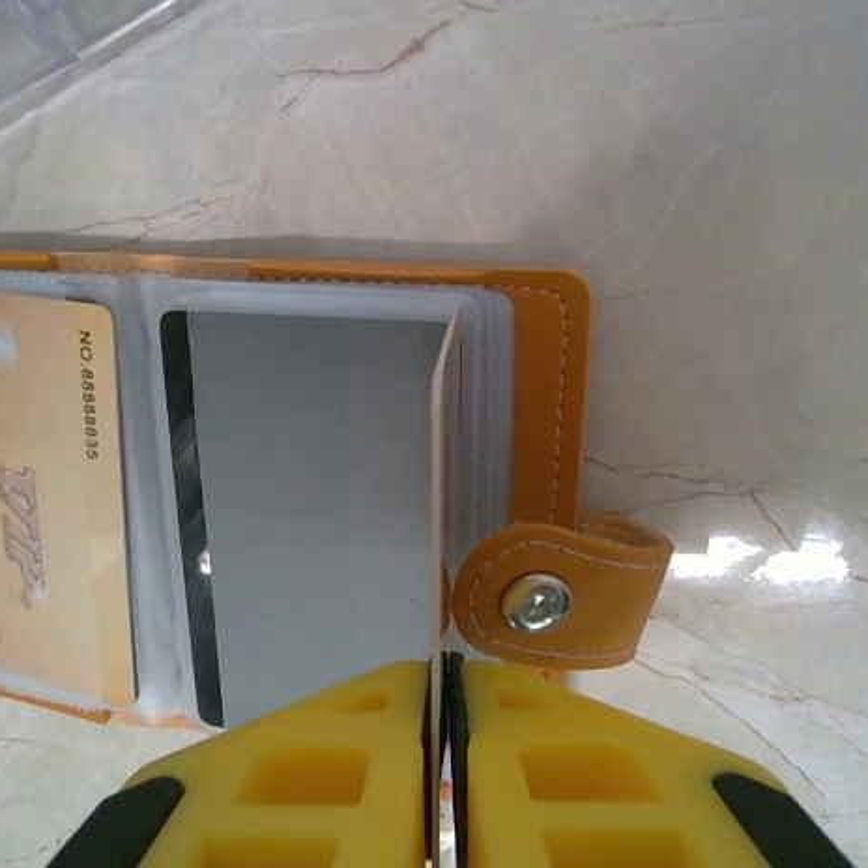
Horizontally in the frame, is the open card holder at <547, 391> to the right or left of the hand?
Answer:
right
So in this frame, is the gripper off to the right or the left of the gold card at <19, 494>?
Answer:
right
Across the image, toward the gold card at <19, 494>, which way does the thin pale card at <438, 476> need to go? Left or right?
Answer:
left
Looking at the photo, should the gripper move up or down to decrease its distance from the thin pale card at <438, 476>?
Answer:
up
